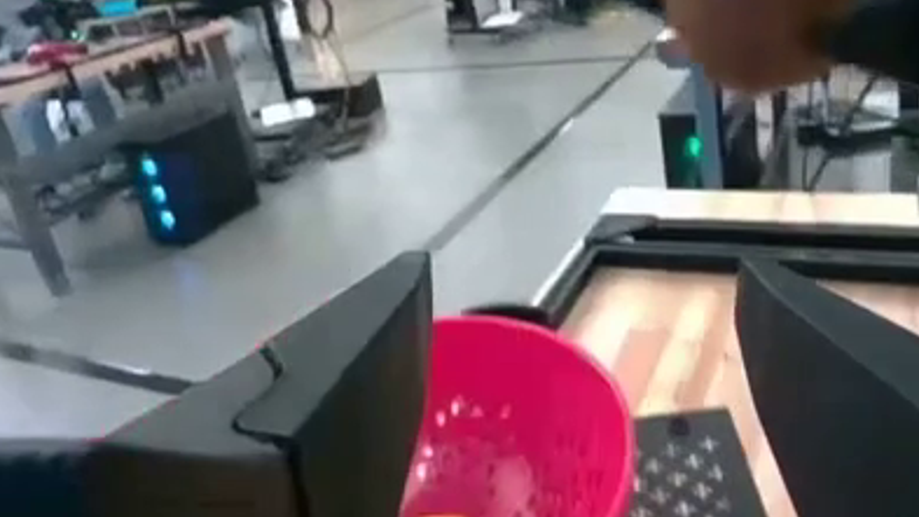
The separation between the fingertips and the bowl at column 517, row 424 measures nineteen centimetres.
